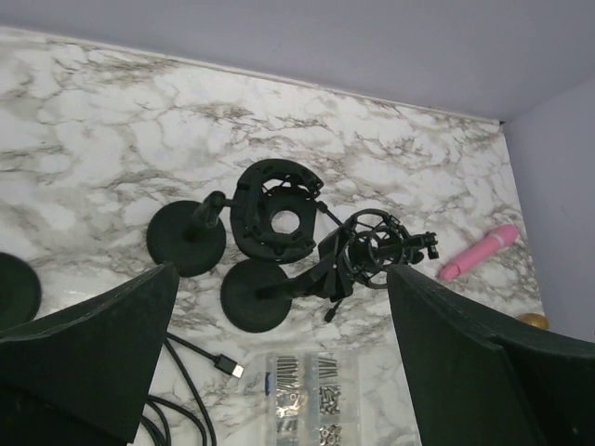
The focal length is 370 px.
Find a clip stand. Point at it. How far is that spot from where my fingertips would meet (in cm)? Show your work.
Where the fingertips would meet: pixel (284, 273), depth: about 14.9 cm
Clip stand: pixel (187, 229), depth: about 49.9 cm
Forward = object depth - fingertip depth = 49.9 - 14.9 = 35.0 cm
Right of the fingertips: about -14.8 cm
Down from the fingertips: about -1.5 cm
Straight-line distance = sqrt(forward^2 + right^2 + down^2) = sqrt(35.0^2 + (-14.8)^2 + (-1.5)^2) = 38.0 cm
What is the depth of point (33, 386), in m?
0.067
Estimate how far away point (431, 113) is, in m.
0.813
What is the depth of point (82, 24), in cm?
50.6
